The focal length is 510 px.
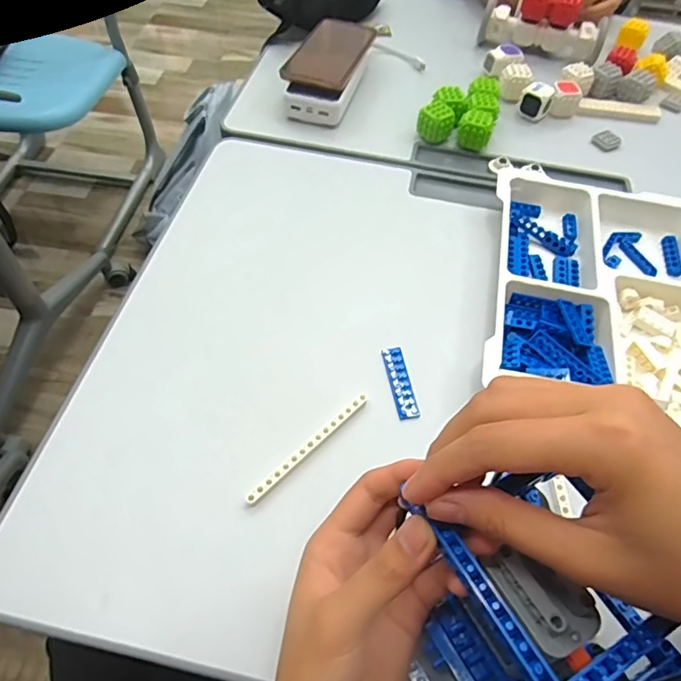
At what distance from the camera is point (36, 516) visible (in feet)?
1.10

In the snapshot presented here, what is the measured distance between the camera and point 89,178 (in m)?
1.42

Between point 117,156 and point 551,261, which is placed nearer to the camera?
point 551,261

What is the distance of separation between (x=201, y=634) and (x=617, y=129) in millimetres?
680

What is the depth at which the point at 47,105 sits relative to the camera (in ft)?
3.79

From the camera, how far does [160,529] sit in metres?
0.36

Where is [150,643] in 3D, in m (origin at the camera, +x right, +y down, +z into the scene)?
(-0.114, 0.182, 0.304)

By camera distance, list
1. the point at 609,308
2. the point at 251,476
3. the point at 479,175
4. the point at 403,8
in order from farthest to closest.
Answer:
the point at 403,8
the point at 479,175
the point at 609,308
the point at 251,476

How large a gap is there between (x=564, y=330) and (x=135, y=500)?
0.36 metres

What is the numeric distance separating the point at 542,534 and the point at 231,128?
0.54 m

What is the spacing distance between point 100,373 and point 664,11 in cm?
256.7

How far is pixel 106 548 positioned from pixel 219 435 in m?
0.11

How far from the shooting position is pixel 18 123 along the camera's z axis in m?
1.13

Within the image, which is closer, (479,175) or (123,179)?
(479,175)

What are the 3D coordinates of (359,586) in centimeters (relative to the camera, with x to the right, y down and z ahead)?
(0.8, 10.6, 21.9)

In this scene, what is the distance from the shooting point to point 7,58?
44.34 inches

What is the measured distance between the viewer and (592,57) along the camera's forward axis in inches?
27.95

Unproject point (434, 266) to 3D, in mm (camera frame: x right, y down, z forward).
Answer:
(92, -72, 499)

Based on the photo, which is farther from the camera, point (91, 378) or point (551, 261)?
point (551, 261)

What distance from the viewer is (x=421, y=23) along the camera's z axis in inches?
29.90

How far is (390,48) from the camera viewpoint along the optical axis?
70.8 centimetres

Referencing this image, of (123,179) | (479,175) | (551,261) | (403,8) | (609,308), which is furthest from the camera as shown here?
(123,179)

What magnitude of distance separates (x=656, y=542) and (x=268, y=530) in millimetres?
259
